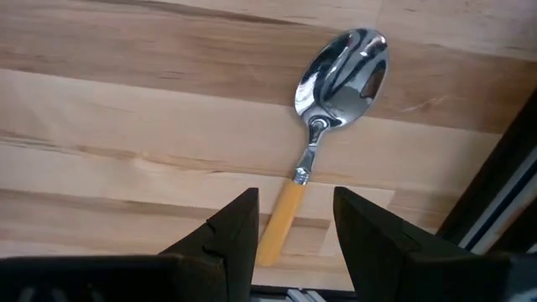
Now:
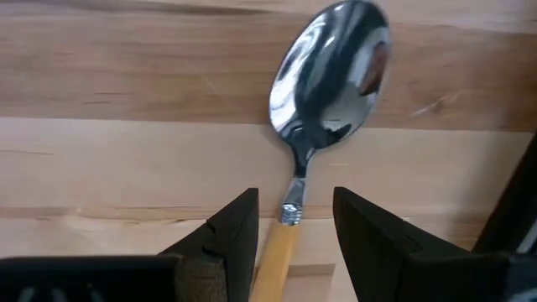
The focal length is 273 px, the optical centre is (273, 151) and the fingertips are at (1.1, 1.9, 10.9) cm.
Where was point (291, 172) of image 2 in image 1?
[305, 144]
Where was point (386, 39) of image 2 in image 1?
[386, 57]
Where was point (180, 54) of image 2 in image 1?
[234, 48]
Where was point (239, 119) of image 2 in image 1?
[271, 100]
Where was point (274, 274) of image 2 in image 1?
[282, 225]
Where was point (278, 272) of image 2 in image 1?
[285, 222]
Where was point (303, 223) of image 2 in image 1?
[309, 184]
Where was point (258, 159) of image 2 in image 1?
[281, 132]
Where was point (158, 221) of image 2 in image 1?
[200, 170]
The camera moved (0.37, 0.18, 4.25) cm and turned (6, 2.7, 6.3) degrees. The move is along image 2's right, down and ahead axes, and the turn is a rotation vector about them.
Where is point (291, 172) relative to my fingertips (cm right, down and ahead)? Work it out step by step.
Match in image 1: (305, 144)
Lens distortion: small
Without the rotation = (305, 144) rotated by (-6, -2.7, -6.3) degrees = (293, 170)
Disparity in x = 293 - 291 = 2 px, too small to triangulate
Estimated depth ≈ 13.8 cm
Right of the camera = (x - centre x) * depth / focal length = (291 - 273) * 13.8 / 273 = 0.9 cm
Down from the camera = (y - centre y) * depth / focal length = (172 - 151) * 13.8 / 273 = 1.1 cm
Offset = (right, down, depth) - fingertips = (0.9, 1.1, 13.8) - (1.1, 1.9, 10.9) = (-0.2, -0.8, 2.9) cm
Would closing now pinch that exact spot? no
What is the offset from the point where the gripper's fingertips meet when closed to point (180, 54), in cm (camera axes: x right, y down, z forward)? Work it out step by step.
Match in image 1: (234, 48)
Lens distortion: small
Without the rotation = (234, 48) rotated by (-6, -2.7, -6.3) degrees = (213, 84)
Disparity in x = 213 - 180 = 33 px
Pixels from centre = 213 - 273 = -60 px
Depth = (focal length * move right - pixels from centre * move ahead) / disparity = (273 * 0.37 - (-60) * 4.25) / 33 = (101.01 - (-255)) / 33 = 356.01 / 33 = 10.8 cm
Right of the camera = (x - centre x) * depth / focal length = (180 - 273) * 10.8 / 273 = -3.7 cm
Down from the camera = (y - centre y) * depth / focal length = (54 - 151) * 10.8 / 273 = -3.8 cm
Offset = (right, down, depth) - fingertips = (-3.7, -3.8, 10.8) - (1.1, 1.9, 10.9) = (-4.8, -5.7, -0.1) cm
Would closing now pinch that exact spot? no
